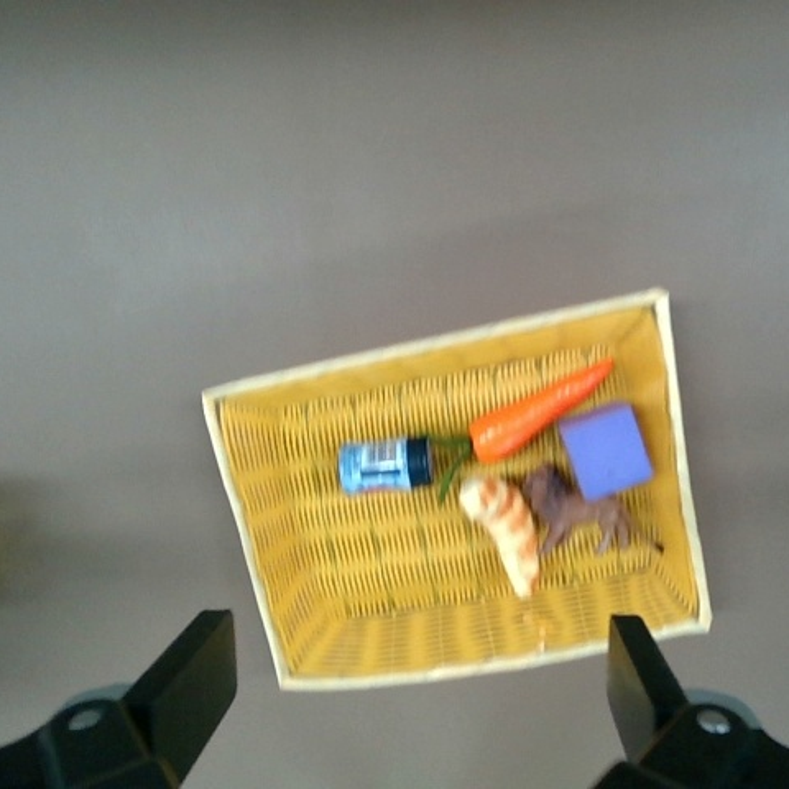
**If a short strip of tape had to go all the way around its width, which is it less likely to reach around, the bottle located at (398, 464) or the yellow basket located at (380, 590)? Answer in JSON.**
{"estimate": "the yellow basket"}

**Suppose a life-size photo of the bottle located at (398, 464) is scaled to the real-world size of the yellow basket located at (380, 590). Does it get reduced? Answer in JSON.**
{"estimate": "no"}

